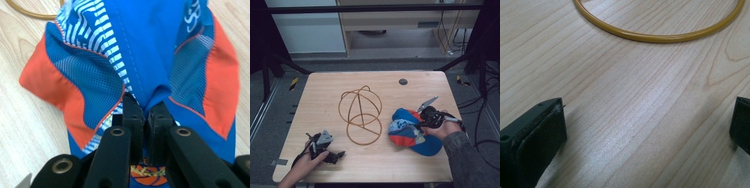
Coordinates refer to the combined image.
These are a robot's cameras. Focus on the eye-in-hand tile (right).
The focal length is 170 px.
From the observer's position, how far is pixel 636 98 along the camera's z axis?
4.13 inches

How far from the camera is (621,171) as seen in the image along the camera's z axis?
8.7 centimetres

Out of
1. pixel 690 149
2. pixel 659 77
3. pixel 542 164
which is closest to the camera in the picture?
pixel 542 164

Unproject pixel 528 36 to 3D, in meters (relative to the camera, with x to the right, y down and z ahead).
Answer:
(-0.074, -0.044, 0.132)

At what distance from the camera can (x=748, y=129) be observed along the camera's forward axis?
69 mm

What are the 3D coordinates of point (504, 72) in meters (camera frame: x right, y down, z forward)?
(-0.083, -0.015, 0.118)

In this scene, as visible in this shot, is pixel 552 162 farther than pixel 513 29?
No

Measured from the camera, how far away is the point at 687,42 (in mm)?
123

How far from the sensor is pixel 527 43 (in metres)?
0.129

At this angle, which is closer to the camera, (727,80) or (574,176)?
(574,176)

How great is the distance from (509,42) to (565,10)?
0.051 m

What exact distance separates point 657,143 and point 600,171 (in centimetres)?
3.3

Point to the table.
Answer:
[627,97]

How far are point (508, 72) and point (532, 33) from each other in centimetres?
3.7

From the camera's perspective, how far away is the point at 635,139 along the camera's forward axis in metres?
0.094

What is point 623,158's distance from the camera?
90 mm

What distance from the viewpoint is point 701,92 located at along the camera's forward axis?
0.343ft

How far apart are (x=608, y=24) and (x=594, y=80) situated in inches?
2.07
